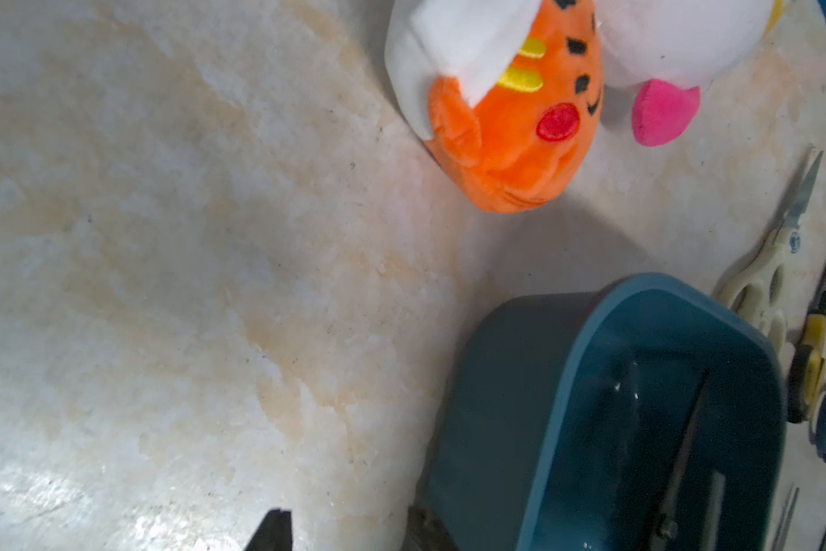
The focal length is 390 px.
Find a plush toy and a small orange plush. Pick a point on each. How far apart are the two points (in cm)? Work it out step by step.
Plush toy: at (493, 45), depth ≈ 11.4 cm
Small orange plush: at (512, 144), depth ≈ 12.9 cm
Gap in the image plane ≈ 2.5 cm
Depth gap = 12.9 − 11.4 = 1.5 cm
Distance = √(gap in the image plane² + depth gap²) = √(2.5² + 1.5²) = 2.9 cm
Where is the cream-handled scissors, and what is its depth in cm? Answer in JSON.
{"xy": [749, 295], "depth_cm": 28.6}
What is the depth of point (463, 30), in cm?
11.2
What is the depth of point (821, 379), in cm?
32.6
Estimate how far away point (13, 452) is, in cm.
12.1
